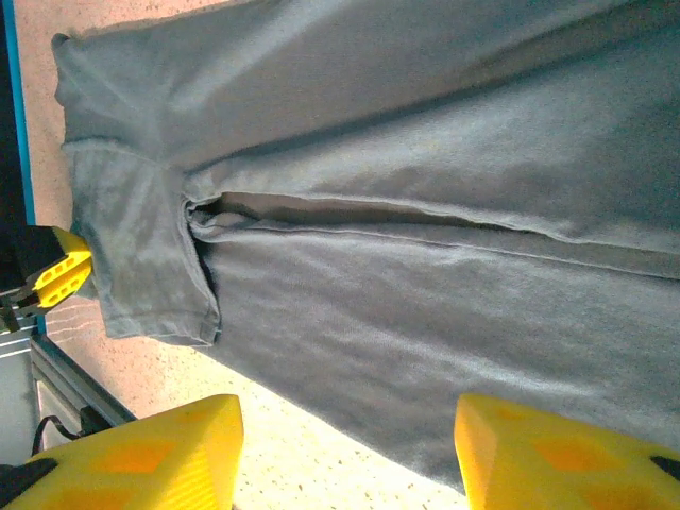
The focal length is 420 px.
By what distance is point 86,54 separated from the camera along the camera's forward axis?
1.264 ft

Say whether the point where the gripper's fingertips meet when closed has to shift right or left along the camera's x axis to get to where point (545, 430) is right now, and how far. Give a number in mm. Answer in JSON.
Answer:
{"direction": "right", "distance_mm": 34}

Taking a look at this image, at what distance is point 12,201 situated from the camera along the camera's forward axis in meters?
0.594

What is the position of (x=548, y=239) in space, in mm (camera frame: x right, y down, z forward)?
(81, -8, 162)

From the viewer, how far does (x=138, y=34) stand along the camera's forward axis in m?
0.325

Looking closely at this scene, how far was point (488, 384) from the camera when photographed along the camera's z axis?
0.186 meters

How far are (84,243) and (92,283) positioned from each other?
54 millimetres

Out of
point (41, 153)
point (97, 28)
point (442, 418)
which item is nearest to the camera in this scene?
point (442, 418)

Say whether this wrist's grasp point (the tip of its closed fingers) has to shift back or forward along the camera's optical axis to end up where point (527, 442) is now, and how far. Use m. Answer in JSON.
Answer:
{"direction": "back", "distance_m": 0.025}

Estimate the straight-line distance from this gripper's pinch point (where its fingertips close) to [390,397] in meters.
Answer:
0.137

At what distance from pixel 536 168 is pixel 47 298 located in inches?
16.22

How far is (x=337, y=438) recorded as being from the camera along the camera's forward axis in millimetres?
251

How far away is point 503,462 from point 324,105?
0.639 feet

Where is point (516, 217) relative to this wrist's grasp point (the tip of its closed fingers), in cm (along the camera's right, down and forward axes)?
(6.9, -5.2, 7.4)

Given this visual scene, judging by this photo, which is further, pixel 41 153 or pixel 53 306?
pixel 41 153

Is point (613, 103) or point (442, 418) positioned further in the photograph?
point (442, 418)

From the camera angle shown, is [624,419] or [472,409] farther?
[624,419]

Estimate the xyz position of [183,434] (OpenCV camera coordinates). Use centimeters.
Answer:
(-2.7, 3.0, 7.1)

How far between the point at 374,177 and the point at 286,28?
0.334 feet

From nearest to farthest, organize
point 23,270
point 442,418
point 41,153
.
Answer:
point 442,418 → point 23,270 → point 41,153

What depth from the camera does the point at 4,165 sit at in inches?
22.79

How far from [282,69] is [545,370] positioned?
0.670 ft

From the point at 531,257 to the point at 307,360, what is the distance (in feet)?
0.483

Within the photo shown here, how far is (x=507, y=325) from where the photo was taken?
0.579ft

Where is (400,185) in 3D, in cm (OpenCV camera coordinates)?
(2.8, -3.5, 19.9)

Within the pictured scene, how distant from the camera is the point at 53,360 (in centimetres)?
57.8

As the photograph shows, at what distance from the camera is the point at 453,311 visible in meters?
0.191
